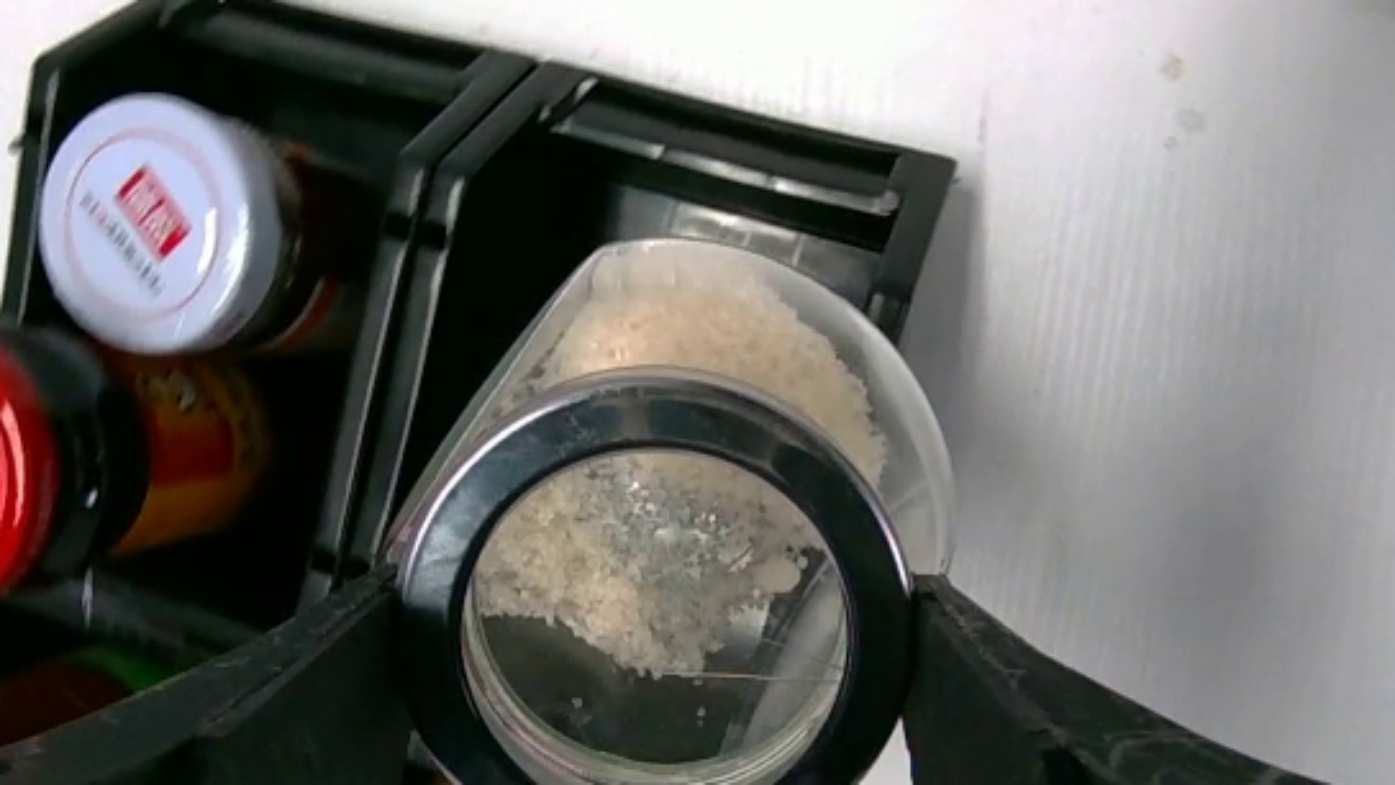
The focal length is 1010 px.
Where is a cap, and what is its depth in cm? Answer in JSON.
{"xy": [160, 209], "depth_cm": 24.1}
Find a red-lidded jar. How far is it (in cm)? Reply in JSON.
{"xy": [52, 452], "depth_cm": 22.2}
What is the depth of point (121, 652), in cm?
28.5
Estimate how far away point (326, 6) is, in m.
0.33
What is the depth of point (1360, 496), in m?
0.28
